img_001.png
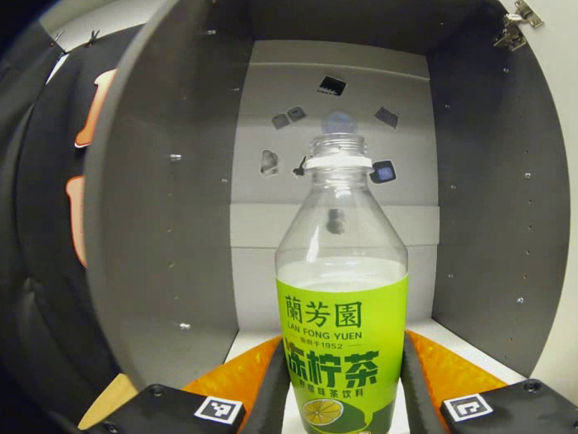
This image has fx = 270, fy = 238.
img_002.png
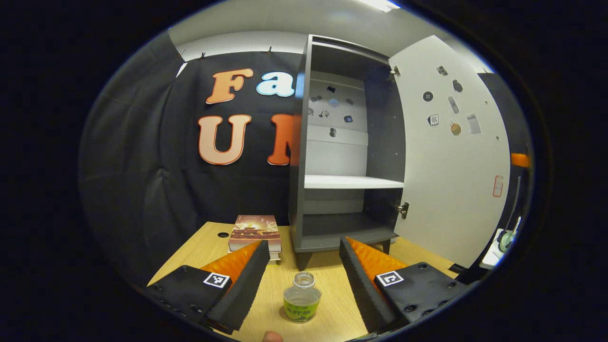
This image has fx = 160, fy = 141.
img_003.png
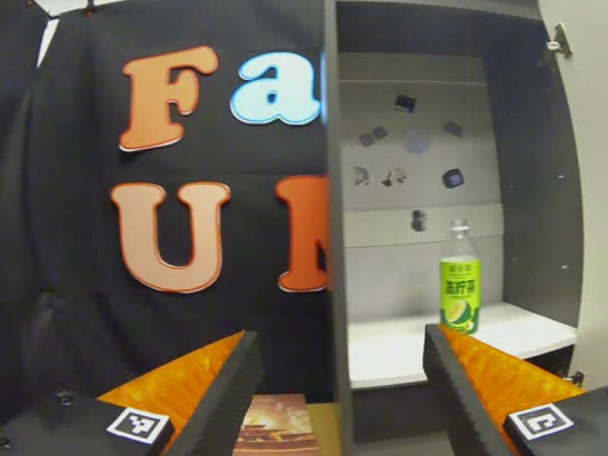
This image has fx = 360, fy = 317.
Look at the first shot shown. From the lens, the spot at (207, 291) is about thirty centimetres away.
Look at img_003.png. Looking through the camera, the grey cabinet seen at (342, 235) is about thirty-eight centimetres away.
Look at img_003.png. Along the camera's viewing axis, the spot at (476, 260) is forty-eight centimetres out.
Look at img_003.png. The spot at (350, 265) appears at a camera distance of sixty-nine centimetres.
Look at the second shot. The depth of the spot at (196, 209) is eighty centimetres.
